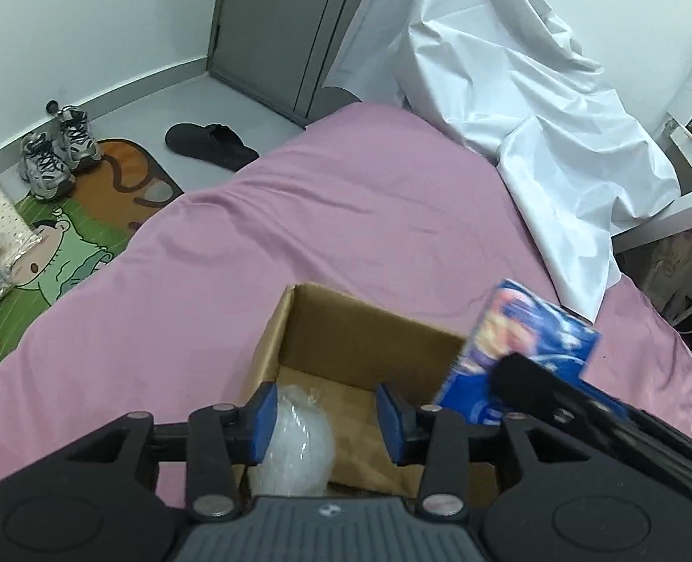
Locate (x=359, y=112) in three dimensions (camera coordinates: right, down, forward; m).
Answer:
(0.020, -0.230, 0.500)

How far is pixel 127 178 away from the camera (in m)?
0.901

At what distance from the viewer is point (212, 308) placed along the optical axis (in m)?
0.272

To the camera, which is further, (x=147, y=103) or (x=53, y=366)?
(x=147, y=103)

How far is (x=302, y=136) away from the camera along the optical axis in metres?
0.433

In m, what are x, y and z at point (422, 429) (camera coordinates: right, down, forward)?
(0.021, 0.040, 0.101)

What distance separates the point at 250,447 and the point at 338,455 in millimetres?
162

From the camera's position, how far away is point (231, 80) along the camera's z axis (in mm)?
1285

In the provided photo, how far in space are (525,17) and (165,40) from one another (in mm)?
1131

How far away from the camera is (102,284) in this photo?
0.837 feet

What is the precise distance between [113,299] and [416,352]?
0.214 meters

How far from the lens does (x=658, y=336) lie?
0.418 m

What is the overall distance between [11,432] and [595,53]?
1115mm

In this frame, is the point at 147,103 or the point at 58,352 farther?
the point at 147,103

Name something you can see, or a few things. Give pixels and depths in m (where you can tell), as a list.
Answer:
- cartoon mat (70, 246): 0.738 m
- crumpled white sheet (517, 105): 0.556 m
- black slipper (212, 144): 0.997 m
- open cardboard box (369, 309): 0.203 m
- clear bubble-wrap bag (298, 446)

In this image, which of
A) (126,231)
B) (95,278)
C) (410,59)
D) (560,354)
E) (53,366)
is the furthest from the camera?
(126,231)

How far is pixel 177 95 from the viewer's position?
118.6 cm

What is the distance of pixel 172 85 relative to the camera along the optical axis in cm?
121.3
